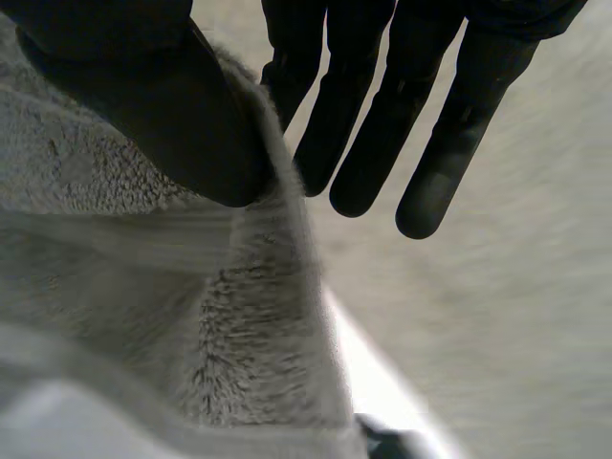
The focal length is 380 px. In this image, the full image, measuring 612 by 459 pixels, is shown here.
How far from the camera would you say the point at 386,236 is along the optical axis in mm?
643

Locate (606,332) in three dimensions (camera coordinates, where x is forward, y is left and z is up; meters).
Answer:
(0.542, -0.442, -0.154)

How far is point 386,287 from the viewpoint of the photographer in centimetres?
65.0

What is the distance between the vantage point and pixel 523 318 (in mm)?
579

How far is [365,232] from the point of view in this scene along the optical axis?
25.79 inches

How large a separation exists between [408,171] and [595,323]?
13.87 inches

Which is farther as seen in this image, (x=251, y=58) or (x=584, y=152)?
(x=251, y=58)

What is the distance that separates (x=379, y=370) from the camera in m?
0.595

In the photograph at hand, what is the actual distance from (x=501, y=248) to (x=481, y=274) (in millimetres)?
52

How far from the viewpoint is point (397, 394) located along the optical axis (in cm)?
58.2

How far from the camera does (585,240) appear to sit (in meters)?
0.541

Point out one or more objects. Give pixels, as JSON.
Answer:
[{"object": "grey towel", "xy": [192, 316]}]

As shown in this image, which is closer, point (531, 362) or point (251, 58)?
point (531, 362)

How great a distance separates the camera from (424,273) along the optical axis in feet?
2.053

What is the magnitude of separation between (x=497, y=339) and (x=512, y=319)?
0.040 meters

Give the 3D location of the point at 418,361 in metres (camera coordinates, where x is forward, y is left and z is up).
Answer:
(0.642, -0.198, -0.232)

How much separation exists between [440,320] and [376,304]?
108 millimetres

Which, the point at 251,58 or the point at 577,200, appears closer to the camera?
the point at 577,200
